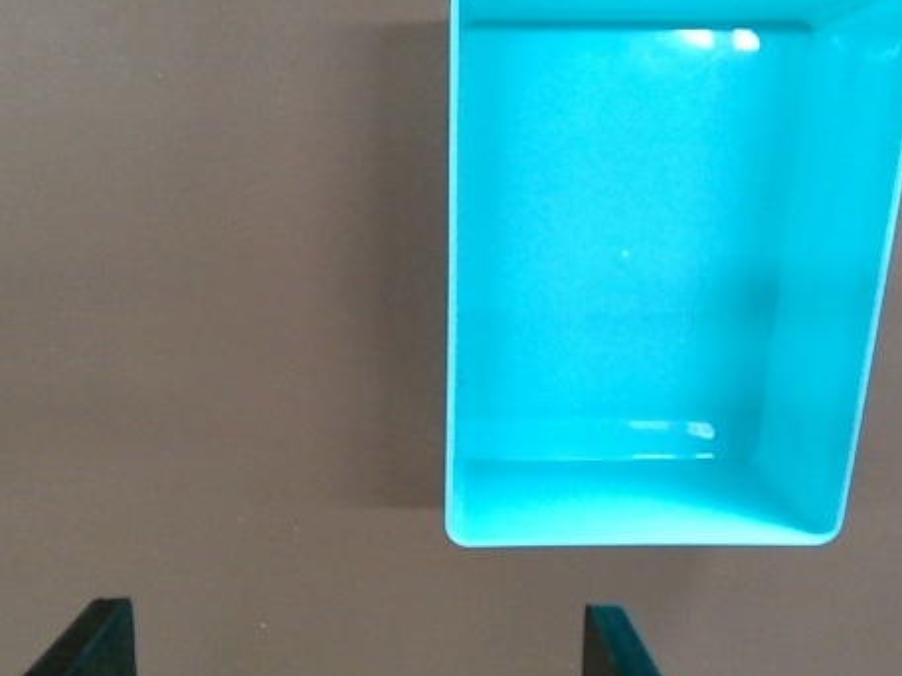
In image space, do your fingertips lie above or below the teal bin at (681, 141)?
below
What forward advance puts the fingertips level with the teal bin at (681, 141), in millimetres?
352mm
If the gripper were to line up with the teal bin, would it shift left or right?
right
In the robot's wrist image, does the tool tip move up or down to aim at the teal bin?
up
